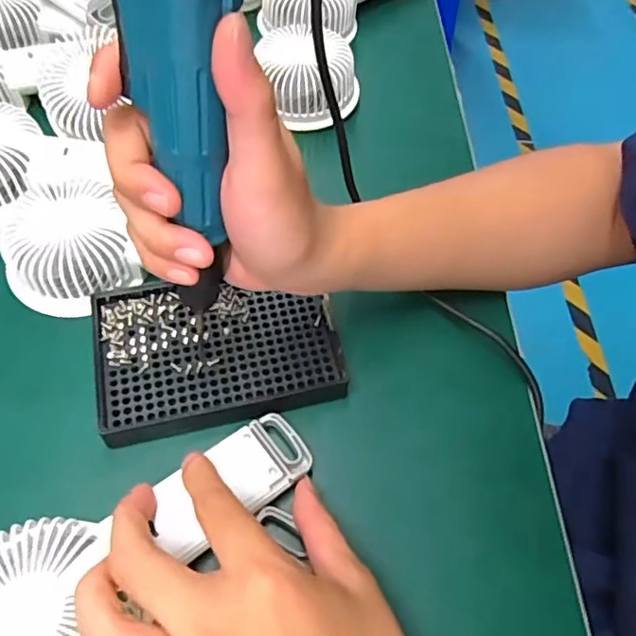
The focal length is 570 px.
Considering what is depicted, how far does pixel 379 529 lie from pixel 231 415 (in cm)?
10.0

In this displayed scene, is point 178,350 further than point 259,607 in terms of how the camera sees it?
Yes

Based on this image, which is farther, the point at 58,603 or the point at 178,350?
the point at 178,350

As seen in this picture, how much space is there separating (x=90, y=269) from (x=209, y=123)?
0.17m

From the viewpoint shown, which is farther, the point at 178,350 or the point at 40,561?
the point at 178,350

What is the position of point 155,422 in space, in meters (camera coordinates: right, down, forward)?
(-0.089, 0.057, 0.315)

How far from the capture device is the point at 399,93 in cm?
48.6

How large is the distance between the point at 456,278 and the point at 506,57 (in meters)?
1.54

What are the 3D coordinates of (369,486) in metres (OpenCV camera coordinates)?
(0.028, 0.091, 0.310)

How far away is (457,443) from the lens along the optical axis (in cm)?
32.7

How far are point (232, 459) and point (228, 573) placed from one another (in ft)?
0.25

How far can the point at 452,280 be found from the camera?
34.5cm

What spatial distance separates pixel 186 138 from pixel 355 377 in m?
0.18

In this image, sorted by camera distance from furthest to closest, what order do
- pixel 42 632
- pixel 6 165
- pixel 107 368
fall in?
pixel 6 165
pixel 107 368
pixel 42 632

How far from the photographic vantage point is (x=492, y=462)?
1.053ft

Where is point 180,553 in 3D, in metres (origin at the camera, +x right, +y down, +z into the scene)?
(-0.064, 0.109, 0.268)

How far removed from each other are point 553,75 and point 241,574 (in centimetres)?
173.9

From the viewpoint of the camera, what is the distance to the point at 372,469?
316 millimetres

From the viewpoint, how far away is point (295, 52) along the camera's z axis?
42.9cm

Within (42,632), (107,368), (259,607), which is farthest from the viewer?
(107,368)

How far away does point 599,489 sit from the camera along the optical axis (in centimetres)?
38.1

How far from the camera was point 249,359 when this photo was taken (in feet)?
1.10

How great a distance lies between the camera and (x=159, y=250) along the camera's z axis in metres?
0.25
